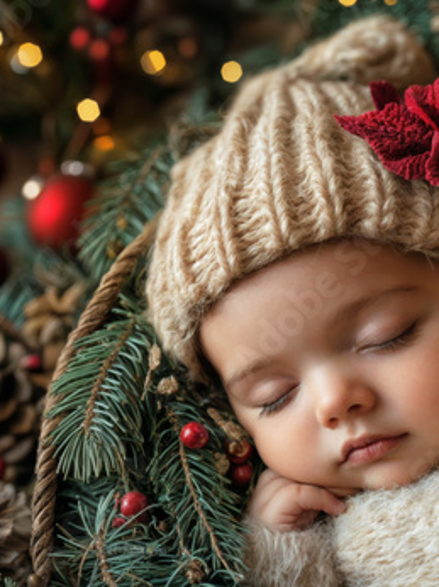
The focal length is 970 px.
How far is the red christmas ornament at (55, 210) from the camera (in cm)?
46.6
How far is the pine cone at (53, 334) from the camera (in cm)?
43.1
